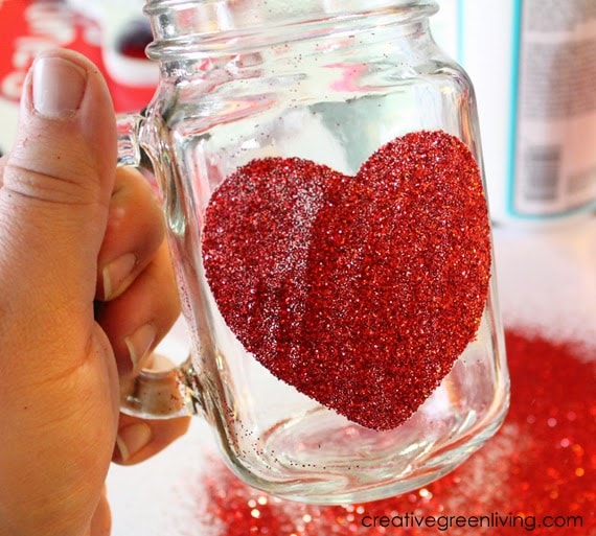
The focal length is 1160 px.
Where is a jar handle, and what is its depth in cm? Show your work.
Location: (153, 381)
Opposite edges: (128, 114), (165, 417)
Size in pixels = sqrt((165 - 128)^2 + (417 - 114)^2) = 305 px
Actual size: about 7.5 cm
Distance = focal length * actual size / size in pixels = 1160 * 7.5 / 305 = 28.5 cm
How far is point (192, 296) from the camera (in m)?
0.250
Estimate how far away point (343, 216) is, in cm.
22.9
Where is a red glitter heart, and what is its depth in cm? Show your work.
Location: (353, 272)
Opposite edges: (209, 284), (489, 259)
Size in pixels = sqrt((489 - 209)^2 + (284 - 259)^2) = 281 px
Actual size: about 5.7 cm
Distance = focal length * actual size / size in pixels = 1160 * 5.7 / 281 = 23.5 cm
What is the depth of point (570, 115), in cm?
36.4
